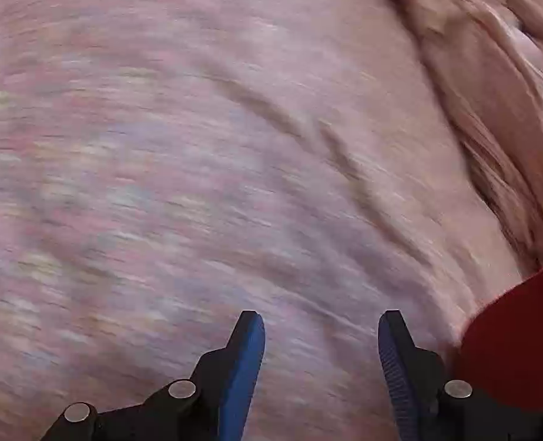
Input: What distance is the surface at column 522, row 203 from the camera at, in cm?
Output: About 34.3 cm.
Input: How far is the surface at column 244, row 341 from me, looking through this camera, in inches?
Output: About 3.9 in.
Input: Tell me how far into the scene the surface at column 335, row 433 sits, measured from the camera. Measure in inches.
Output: About 5.9 in.
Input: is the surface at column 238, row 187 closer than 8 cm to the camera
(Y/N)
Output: N.
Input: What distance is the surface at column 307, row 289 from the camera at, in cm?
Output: About 17.2 cm.
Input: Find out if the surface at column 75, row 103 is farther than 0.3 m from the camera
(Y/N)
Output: N.
